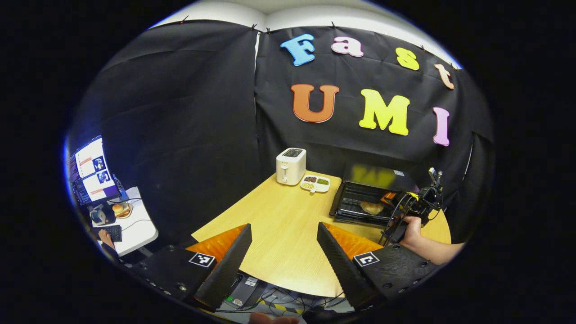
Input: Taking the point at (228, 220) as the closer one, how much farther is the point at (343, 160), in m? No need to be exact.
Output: 0.41 m behind.
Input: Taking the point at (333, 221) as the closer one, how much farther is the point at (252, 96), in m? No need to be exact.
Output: 0.36 m behind.
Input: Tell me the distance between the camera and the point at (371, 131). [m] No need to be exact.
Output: It's roughly 0.75 m from the lens.
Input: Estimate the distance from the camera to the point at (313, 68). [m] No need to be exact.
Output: Close to 0.72 m.
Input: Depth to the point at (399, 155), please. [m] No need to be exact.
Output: I'd say 0.71 m.
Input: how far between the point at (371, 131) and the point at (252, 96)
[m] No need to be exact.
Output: Approximately 0.80 m.
